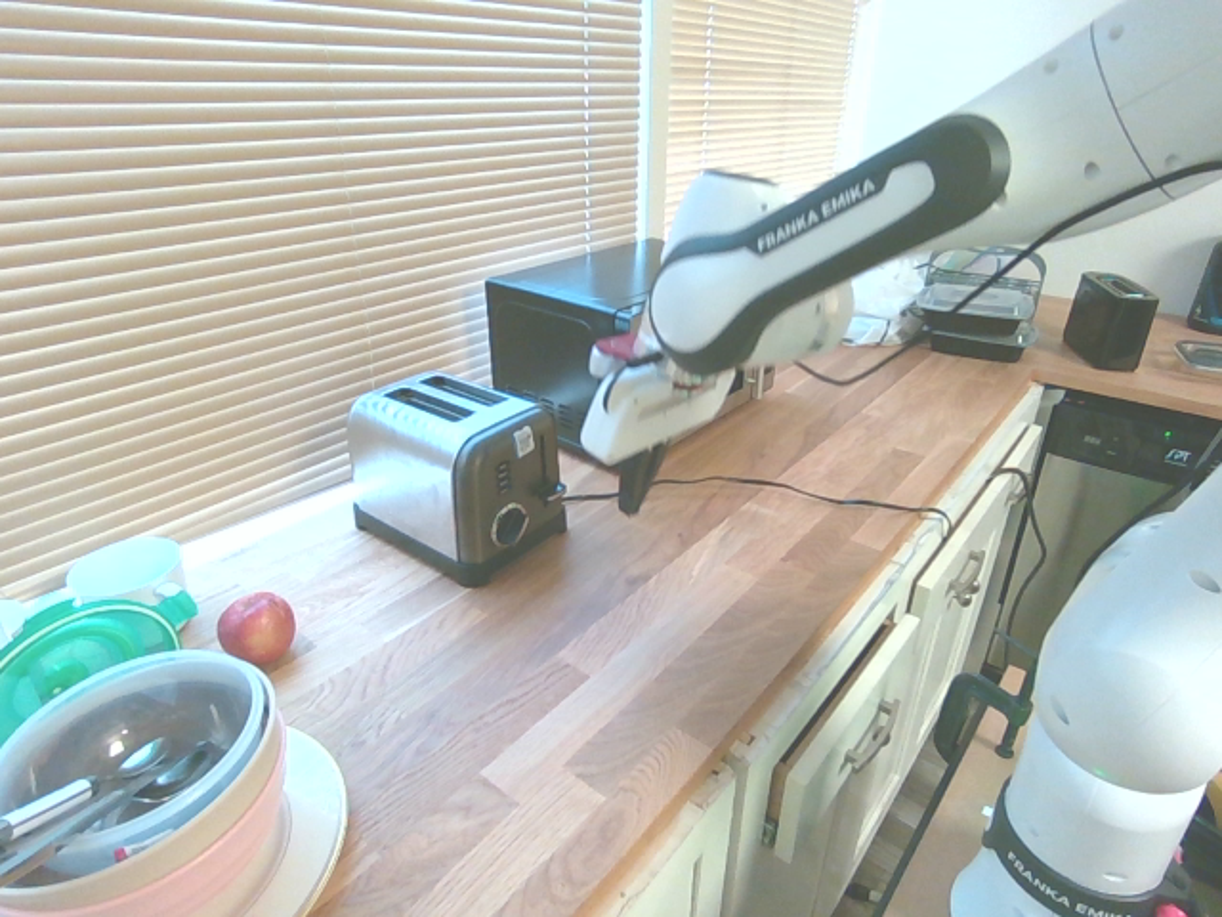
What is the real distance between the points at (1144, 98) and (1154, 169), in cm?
4.3
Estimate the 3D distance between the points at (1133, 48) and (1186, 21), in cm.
2.3
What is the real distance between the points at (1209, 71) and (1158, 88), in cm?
2.1
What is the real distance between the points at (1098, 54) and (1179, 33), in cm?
3.5
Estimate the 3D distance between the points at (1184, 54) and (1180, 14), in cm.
1.9
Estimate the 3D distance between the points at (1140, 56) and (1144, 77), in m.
0.011
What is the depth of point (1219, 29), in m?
0.372
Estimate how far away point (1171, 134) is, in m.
0.404
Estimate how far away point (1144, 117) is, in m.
0.403
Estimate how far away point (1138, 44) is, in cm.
39.4
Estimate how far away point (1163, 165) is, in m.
0.420
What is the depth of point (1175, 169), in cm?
42.3
